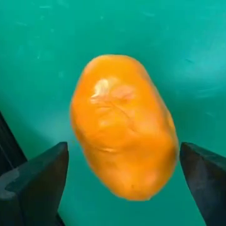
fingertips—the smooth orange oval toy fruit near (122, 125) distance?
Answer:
approximately 1.3 cm
